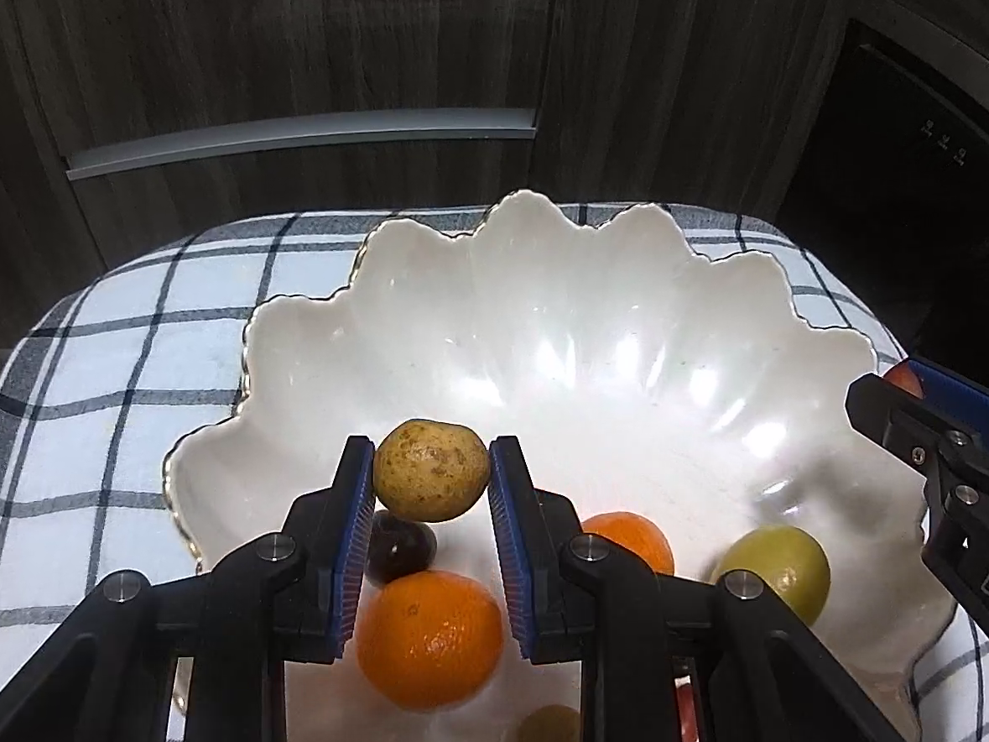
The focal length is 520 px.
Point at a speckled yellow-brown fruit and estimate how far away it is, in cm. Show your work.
Pixel: (432, 468)
Endpoints: (424, 522), (438, 421)
Size in the image = sqrt((438 - 424)^2 + (522 - 421)^2) = 102 px
True size ≈ 2.3 cm
Depth = focal length * true size / size in the image = 520 * 2.3 / 102 = 11.7 cm
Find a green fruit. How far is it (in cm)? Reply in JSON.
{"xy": [778, 568], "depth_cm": 12.8}
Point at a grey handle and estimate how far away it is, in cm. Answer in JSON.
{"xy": [303, 138], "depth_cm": 54.1}
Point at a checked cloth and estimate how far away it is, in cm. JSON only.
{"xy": [101, 354], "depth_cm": 24.0}
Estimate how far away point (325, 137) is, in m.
0.544
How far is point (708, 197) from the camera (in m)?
0.669
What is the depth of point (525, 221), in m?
0.224
